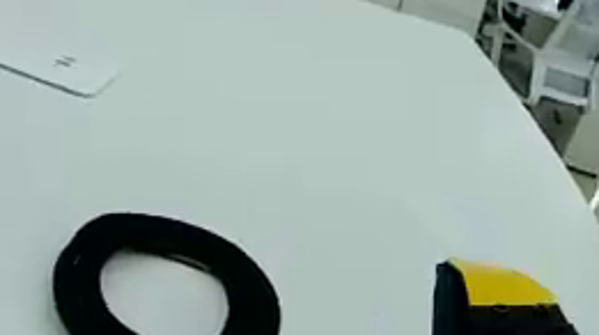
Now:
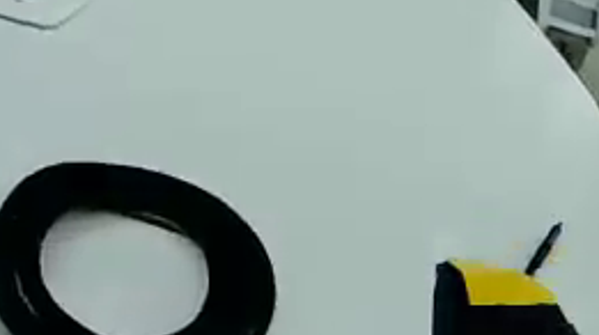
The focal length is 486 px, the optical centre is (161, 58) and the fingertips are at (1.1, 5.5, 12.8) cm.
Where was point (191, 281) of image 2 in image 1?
[215, 305]
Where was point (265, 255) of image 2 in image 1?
[271, 289]
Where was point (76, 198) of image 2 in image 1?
[124, 242]
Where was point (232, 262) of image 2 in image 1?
[246, 293]
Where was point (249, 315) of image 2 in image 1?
[261, 332]
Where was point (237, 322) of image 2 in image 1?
out of view
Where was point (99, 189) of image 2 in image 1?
[142, 236]
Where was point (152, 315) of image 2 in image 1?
[187, 328]
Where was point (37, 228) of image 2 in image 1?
[96, 264]
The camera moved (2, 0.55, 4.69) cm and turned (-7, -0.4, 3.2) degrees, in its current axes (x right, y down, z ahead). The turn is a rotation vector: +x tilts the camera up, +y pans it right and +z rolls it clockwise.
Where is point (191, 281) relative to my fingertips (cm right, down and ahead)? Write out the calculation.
In image 1: (215, 305)
Lens distortion: too large to triangulate
Depth by eye ≈ 15.7 cm
Right of the camera ≈ 1.0 cm
Down from the camera ≈ 7.8 cm
From the fingertips = (right, down, depth) - fingertips = (1.0, 7.8, 15.7) - (1.1, 5.5, 12.8) = (-0.1, 2.3, 2.9) cm
Is that point where the fingertips would close? no
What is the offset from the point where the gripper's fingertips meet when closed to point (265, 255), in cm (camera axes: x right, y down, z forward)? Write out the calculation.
In image 1: (271, 289)
Lens distortion: too large to triangulate
Depth by eye ≈ 15.9 cm
Right of the camera ≈ 3.6 cm
Down from the camera ≈ 7.0 cm
From the fingertips = (right, down, depth) - fingertips = (3.6, 7.0, 15.9) - (1.1, 5.5, 12.8) = (2.5, 1.5, 3.1) cm
Is that point where the fingertips would close? no
